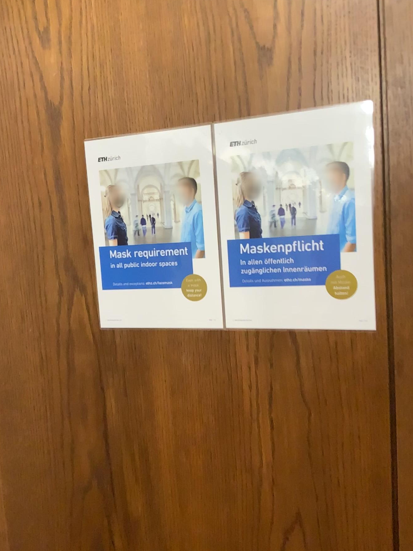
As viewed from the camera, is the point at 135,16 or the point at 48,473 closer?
the point at 135,16

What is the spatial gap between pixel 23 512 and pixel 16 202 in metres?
0.56

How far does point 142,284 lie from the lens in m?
0.78

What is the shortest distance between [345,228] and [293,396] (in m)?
0.25

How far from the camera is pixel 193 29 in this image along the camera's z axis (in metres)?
0.70

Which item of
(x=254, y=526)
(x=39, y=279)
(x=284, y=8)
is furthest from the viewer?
(x=39, y=279)

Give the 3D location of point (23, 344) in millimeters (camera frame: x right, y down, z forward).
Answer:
(-319, 121, 872)

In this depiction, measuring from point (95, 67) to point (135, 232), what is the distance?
26 cm

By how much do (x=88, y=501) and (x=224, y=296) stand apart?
445 millimetres

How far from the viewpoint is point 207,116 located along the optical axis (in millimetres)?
710

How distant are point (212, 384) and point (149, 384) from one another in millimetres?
107

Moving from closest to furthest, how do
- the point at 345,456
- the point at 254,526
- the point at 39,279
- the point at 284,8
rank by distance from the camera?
the point at 284,8, the point at 345,456, the point at 254,526, the point at 39,279

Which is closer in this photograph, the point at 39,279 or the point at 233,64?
the point at 233,64

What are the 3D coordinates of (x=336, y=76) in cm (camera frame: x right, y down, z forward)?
(17, -26, 65)

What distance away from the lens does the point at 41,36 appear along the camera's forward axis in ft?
2.58

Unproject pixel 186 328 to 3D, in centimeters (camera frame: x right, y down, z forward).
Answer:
(-3, 8, 76)

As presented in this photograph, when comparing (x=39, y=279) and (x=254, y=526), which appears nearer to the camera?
(x=254, y=526)

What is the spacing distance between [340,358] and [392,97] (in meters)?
0.35

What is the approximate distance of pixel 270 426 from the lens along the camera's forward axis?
28.7 inches

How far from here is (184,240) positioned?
2.44ft

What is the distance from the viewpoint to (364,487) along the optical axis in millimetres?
701

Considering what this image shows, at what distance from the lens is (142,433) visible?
0.82m

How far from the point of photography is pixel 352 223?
2.14 feet
